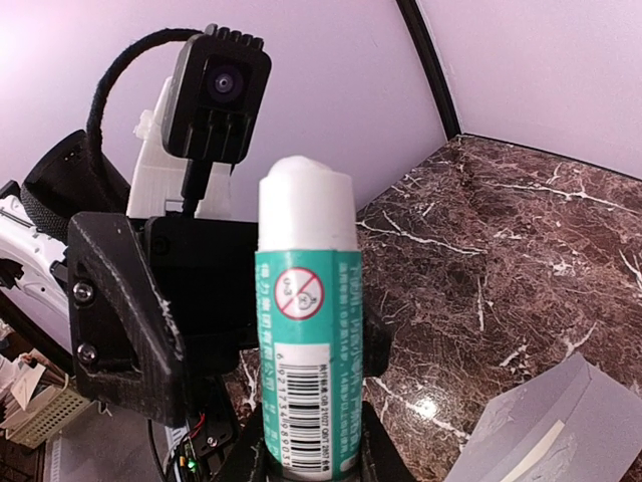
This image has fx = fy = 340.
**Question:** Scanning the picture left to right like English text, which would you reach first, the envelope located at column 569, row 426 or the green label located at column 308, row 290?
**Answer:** the green label

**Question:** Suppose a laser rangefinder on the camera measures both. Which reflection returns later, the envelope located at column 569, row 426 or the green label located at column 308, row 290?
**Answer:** the envelope

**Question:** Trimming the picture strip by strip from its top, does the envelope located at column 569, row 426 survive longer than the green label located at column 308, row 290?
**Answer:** yes

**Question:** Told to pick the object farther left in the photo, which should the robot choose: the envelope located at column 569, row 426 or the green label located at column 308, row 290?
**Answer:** the green label

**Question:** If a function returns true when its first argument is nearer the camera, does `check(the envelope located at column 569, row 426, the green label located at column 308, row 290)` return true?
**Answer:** no

